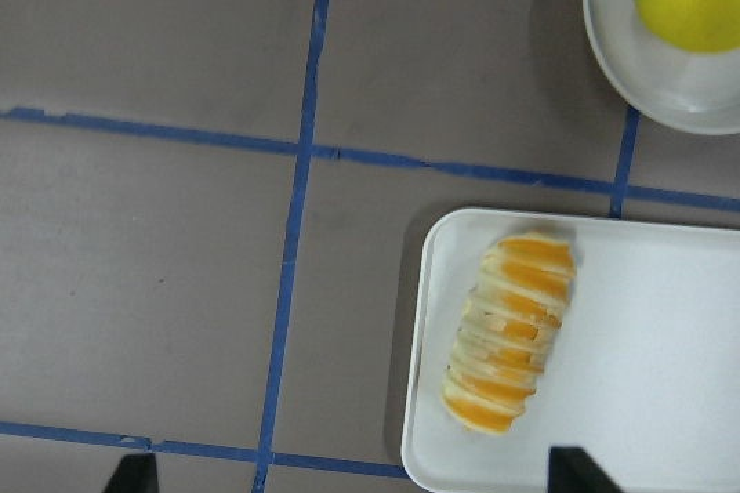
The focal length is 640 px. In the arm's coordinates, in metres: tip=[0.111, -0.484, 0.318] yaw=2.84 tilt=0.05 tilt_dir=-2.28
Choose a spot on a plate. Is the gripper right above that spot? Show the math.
Plate: pixel (637, 387)
Where the gripper would land: (310, 281)
Gap right in the picture ≈ 0.252 m
Gap up in the picture ≈ -0.091 m
Picture right, in the arm's axes = (cos(yaw), sin(yaw)) = (cos(2.84), sin(2.84)) = (-0.955, 0.297)
Picture up, in the arm's axes = (-sin(yaw), cos(yaw)) = (-0.297, -0.955)
Move = gap right × picture right + gap up × picture up = 0.252 × (-0.955, 0.297) + (-0.091) × (-0.297, -0.955) = (-0.214, 0.162) m
Goal = tip + move = (0.111, -0.484) + (-0.214, 0.162) = (-0.103, -0.322) m
Distance to move = √((-0.214)² + 0.162²) = 0.268 m
Lined up (within 0.02 m)? 0.268 ≥ 0.02, so no
